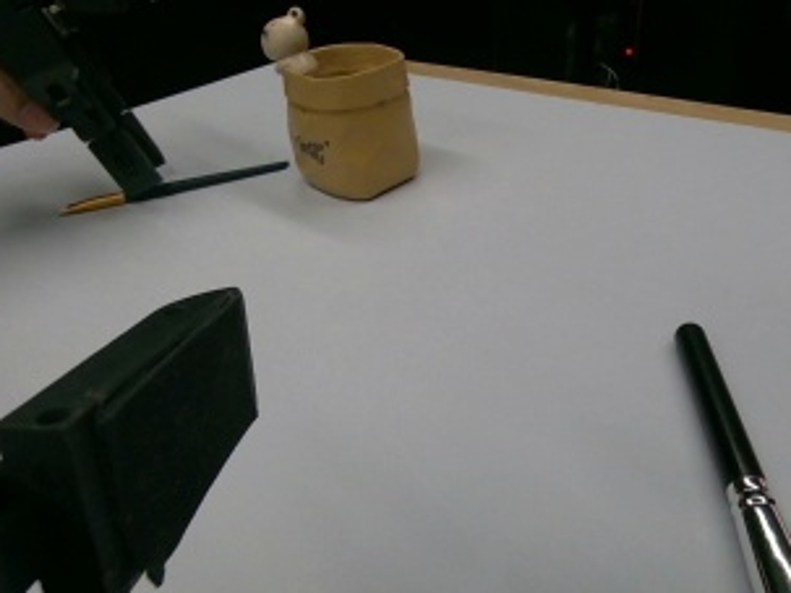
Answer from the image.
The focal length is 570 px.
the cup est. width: 7.3 centimetres.
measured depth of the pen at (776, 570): 14.2 centimetres.
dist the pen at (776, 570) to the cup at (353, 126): 28.6 centimetres.
